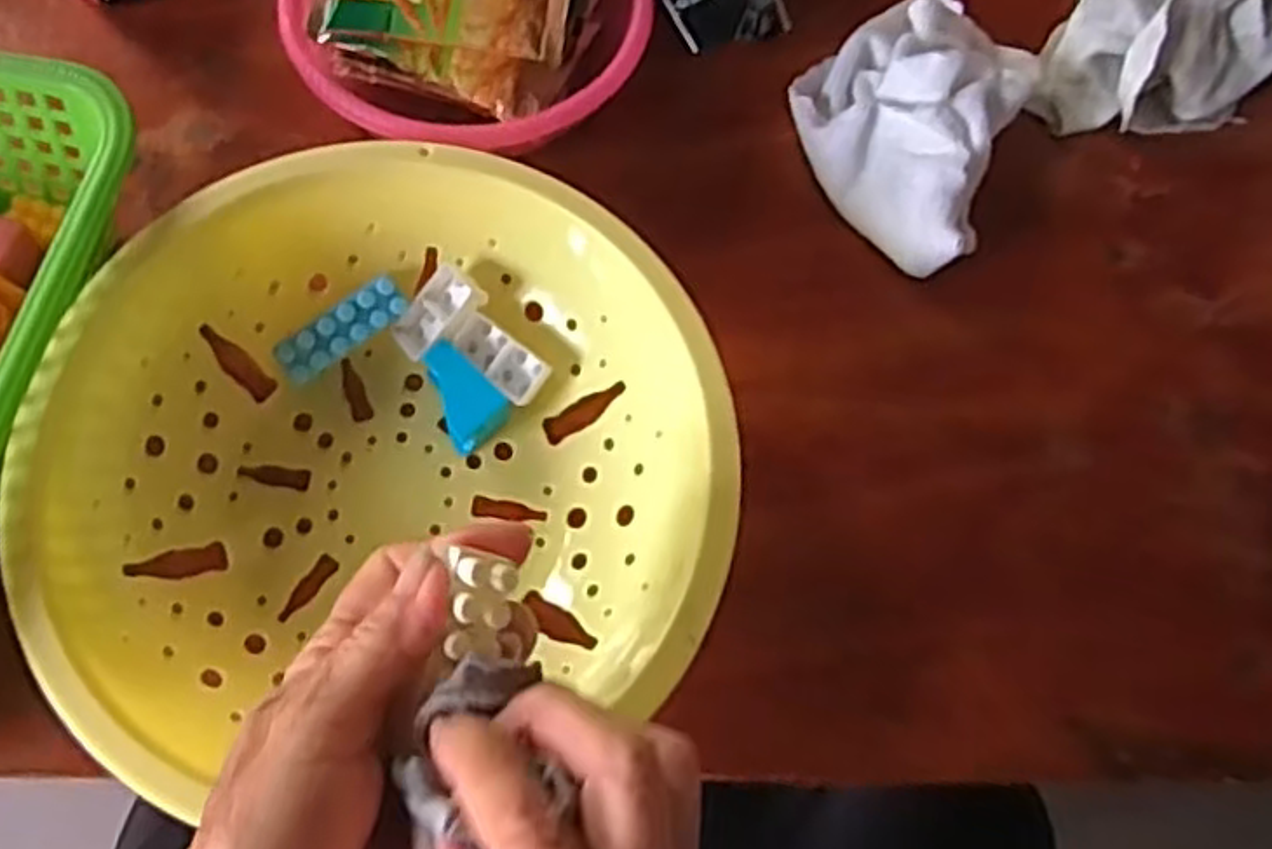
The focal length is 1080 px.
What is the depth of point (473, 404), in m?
0.436
